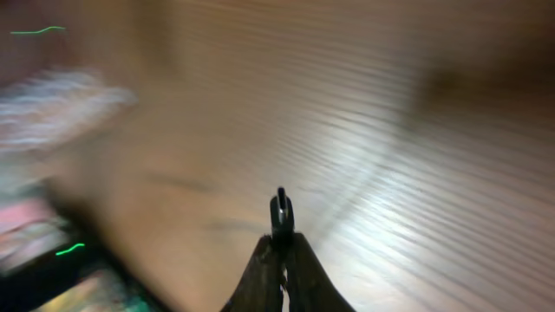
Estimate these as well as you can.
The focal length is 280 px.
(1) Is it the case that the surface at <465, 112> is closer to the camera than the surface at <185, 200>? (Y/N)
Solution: Y.
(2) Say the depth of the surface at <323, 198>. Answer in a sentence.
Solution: The surface at <323, 198> has a depth from the camera of 15.8 cm.
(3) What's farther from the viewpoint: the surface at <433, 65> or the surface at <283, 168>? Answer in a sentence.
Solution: Of the surface at <433, 65> and the surface at <283, 168>, the more remote from the camera is the surface at <283, 168>.
